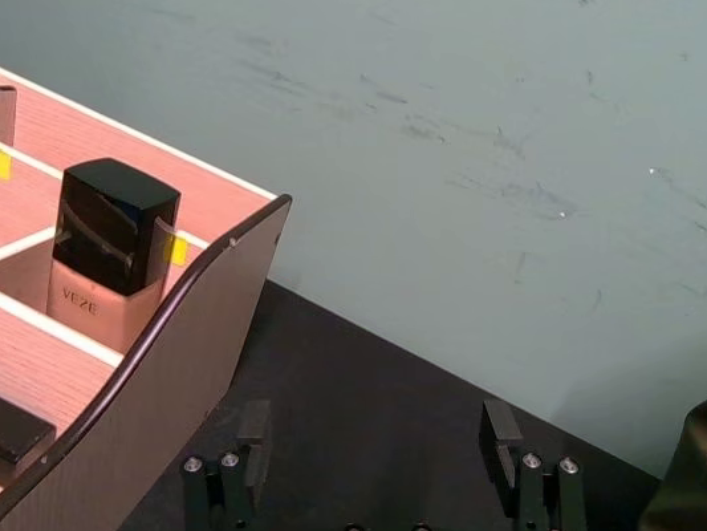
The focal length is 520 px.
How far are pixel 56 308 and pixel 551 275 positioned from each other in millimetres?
327

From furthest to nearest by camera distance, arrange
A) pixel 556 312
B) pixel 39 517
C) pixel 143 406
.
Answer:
1. pixel 556 312
2. pixel 143 406
3. pixel 39 517

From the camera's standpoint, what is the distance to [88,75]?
45.3 cm

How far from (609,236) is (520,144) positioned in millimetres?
93

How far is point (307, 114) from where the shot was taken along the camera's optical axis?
1.334ft

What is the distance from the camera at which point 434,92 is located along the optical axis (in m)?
0.373

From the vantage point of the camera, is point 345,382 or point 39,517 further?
point 345,382

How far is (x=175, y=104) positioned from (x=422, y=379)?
30.4 centimetres

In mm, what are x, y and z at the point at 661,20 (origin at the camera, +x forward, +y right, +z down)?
(318, 191, -152)

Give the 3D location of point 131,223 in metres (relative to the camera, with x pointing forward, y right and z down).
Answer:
(0.193, -0.082, -0.016)

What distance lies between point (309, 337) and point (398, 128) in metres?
0.172

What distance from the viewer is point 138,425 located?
0.200m

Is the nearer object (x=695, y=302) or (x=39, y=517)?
(x=39, y=517)

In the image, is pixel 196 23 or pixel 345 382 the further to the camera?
pixel 196 23

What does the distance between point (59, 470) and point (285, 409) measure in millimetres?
186

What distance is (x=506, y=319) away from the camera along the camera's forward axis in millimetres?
418

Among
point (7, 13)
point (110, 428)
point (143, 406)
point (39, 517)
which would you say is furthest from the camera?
point (7, 13)

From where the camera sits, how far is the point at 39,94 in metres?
0.276

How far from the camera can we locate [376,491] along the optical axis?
301mm

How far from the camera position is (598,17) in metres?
0.327

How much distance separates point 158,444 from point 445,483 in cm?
17.7

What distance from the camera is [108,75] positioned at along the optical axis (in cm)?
44.7

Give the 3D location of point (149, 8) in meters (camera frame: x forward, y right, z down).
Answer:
(0.414, -0.165, -0.208)
